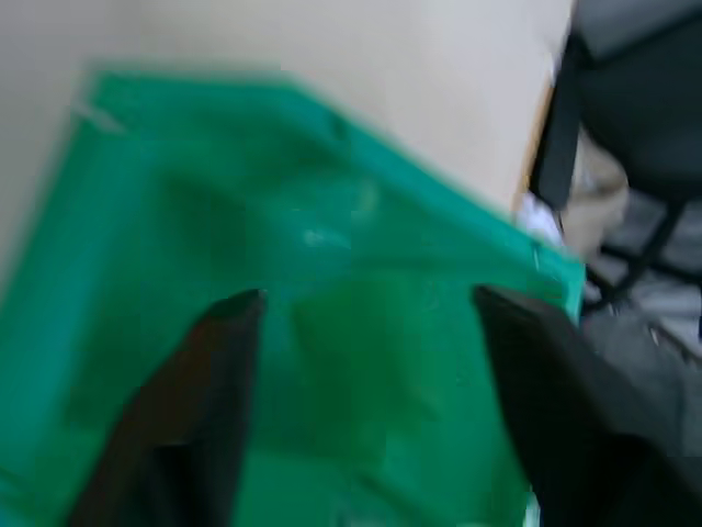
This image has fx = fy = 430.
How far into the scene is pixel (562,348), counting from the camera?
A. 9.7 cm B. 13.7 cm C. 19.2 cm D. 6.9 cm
D. 6.9 cm
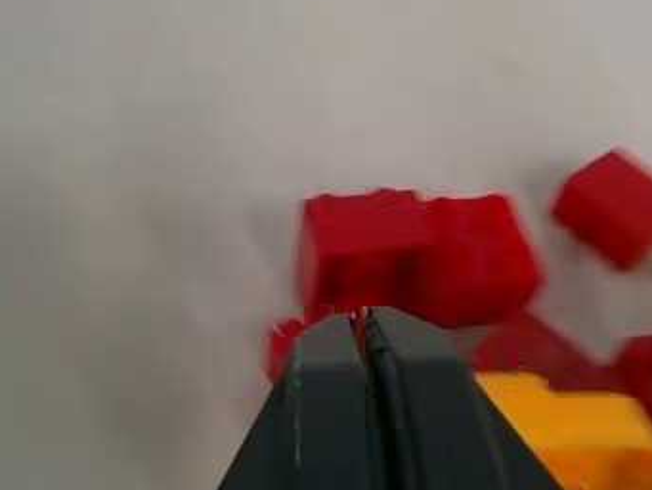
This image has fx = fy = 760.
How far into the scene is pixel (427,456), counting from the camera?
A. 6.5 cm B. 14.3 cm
A. 6.5 cm
